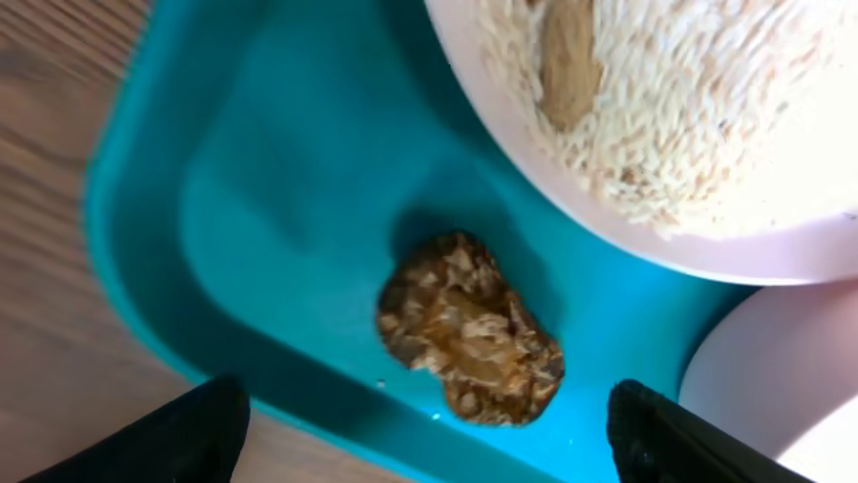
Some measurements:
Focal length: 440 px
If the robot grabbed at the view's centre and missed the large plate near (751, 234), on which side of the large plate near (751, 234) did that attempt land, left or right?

left

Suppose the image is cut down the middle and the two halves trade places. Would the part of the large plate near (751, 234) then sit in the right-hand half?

no

